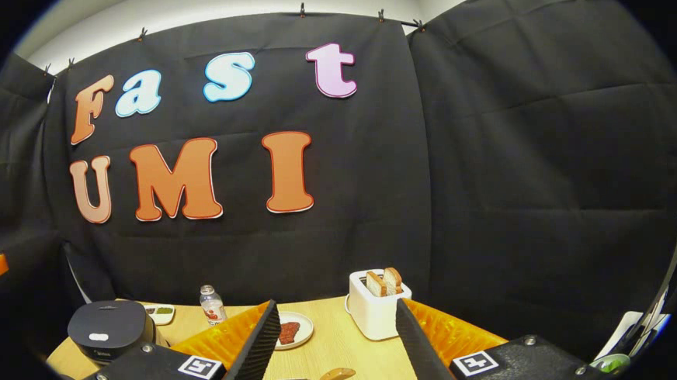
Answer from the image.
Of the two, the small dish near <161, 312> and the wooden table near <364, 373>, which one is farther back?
the small dish
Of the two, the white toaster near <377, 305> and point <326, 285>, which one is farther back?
point <326, 285>
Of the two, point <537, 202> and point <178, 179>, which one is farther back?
point <178, 179>
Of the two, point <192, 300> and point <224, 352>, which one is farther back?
point <192, 300>
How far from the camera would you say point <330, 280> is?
89.9 cm
